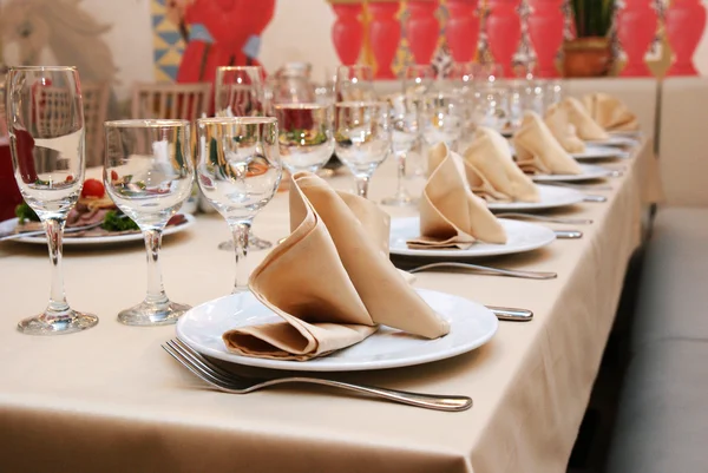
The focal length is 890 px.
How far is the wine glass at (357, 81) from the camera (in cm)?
164.4
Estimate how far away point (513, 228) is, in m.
1.12
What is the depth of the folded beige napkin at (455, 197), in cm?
111.6
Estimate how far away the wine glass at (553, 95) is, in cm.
288.7
